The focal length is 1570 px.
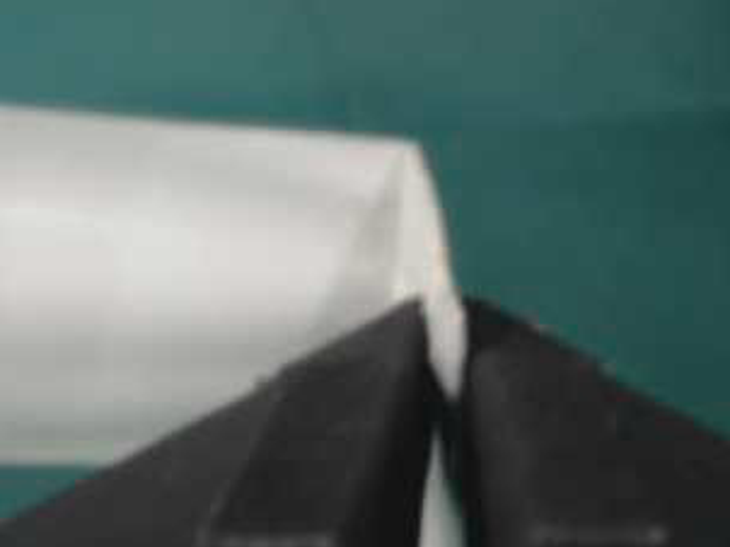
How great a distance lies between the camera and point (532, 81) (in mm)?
429

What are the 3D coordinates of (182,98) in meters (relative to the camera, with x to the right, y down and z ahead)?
(-0.047, -0.045, 0.412)

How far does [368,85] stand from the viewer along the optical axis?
1.384 ft

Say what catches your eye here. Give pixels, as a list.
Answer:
- strip [30, 298]

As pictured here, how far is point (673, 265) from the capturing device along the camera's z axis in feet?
1.237

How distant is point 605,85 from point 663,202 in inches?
1.92

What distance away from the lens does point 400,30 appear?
0.442 meters

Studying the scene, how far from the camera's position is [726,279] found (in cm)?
37.5

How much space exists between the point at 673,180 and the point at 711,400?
0.078 metres

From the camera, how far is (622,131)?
1.362 ft

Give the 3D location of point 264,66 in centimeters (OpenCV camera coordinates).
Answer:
(-2.7, -5.5, 42.5)

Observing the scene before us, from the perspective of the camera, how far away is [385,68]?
42.8cm

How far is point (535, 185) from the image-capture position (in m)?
0.396
